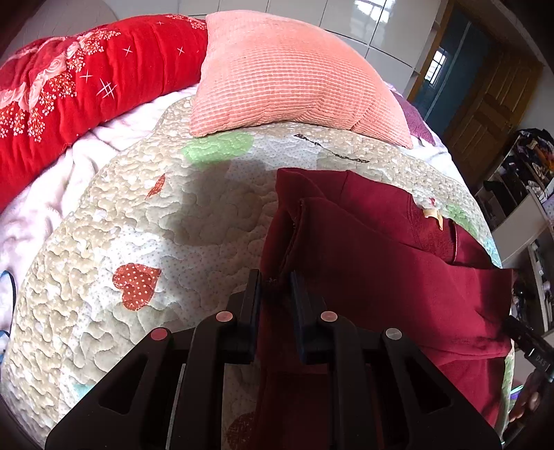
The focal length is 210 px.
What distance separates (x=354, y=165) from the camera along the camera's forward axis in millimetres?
284

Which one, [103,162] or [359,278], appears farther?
[103,162]

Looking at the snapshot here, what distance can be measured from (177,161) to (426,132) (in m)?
0.641

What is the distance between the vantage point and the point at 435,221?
9.48 inches

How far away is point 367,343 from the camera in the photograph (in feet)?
0.214

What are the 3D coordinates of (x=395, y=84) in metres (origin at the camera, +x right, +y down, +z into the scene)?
(1.064, -1.240, 1.336)

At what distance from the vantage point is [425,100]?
1.929 metres

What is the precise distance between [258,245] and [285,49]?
26.6 centimetres

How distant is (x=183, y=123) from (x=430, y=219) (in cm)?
38.5

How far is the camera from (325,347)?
6.5cm

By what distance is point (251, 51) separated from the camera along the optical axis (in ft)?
0.714

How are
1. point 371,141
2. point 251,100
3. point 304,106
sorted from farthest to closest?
point 371,141 > point 304,106 > point 251,100

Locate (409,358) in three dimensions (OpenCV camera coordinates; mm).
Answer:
(46, 45, 51)

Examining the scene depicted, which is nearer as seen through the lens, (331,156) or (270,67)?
(270,67)

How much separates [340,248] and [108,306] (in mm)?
189

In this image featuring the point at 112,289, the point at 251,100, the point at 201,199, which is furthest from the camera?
the point at 251,100

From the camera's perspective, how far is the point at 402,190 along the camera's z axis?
9.71 inches

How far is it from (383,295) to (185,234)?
17.5 centimetres

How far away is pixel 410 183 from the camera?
305 millimetres

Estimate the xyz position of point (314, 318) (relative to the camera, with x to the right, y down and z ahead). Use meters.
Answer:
(0.015, 0.035, 0.076)

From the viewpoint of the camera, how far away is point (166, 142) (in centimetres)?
24.6

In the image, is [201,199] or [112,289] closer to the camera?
[112,289]

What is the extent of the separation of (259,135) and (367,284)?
0.228 meters
